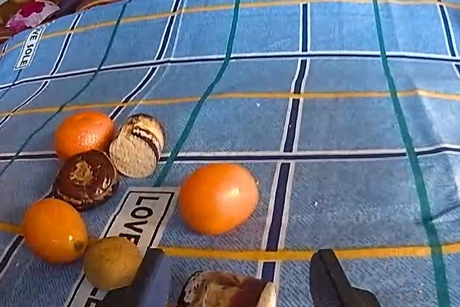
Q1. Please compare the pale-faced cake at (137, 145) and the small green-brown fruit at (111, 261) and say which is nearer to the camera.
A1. the small green-brown fruit

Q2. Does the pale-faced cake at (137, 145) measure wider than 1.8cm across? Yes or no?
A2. yes

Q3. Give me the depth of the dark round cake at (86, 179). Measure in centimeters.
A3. 21.0cm

